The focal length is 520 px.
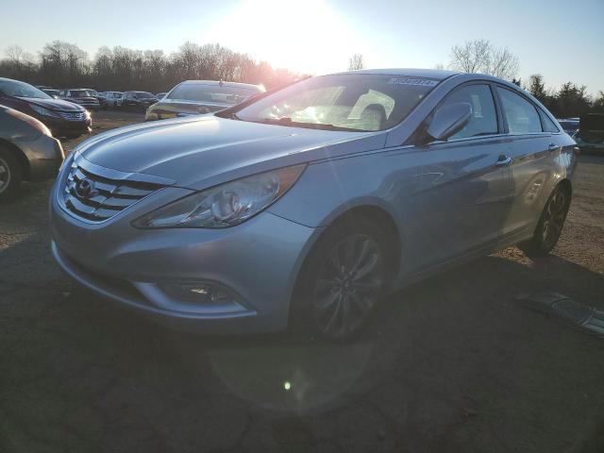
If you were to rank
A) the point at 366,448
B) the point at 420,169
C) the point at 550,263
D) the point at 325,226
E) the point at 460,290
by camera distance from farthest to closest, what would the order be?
1. the point at 550,263
2. the point at 460,290
3. the point at 420,169
4. the point at 325,226
5. the point at 366,448

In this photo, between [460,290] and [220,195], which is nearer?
[220,195]

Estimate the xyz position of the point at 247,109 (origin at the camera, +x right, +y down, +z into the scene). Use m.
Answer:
(-0.42, -0.91, 4.00)

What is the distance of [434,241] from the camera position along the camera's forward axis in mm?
3197

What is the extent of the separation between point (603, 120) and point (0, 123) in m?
23.6

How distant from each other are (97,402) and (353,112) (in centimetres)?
234

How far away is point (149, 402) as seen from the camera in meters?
2.20

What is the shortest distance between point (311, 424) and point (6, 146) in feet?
16.3

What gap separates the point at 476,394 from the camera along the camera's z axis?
8.27 feet

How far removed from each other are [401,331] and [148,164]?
1740mm

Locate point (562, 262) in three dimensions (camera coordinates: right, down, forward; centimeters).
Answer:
(252, 35, 498)

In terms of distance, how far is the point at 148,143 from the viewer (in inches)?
110

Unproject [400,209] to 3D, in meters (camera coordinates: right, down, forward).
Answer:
(0.55, -0.09, 2.86)

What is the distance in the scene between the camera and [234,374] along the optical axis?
8.09ft

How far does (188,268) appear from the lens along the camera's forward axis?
2.21 metres

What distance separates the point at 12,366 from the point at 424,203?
7.46ft

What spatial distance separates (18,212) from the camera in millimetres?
5168

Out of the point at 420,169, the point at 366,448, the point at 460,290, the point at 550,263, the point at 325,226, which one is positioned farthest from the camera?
the point at 550,263

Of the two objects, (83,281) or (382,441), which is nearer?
(382,441)

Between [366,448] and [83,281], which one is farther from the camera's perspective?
[83,281]

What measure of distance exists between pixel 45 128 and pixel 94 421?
482 cm

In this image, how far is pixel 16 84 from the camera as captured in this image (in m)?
11.5

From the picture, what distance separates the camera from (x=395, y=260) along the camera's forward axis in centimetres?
298
